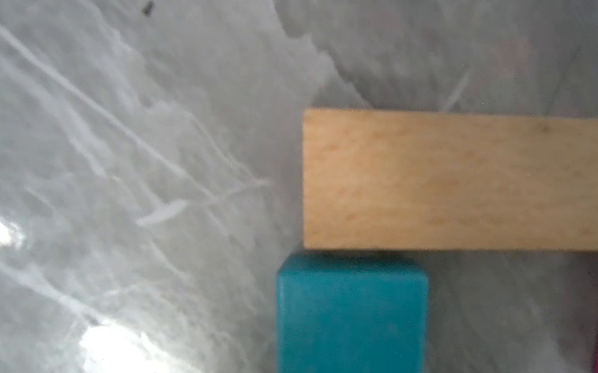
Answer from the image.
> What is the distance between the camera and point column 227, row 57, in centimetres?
approx. 7.9 centimetres
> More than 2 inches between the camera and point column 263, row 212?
yep
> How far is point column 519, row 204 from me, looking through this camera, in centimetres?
approx. 6.3 centimetres
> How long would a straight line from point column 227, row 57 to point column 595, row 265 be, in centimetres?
approx. 8.7 centimetres
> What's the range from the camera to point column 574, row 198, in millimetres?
approx. 63 millimetres
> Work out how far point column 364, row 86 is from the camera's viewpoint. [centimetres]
approx. 7.7 centimetres
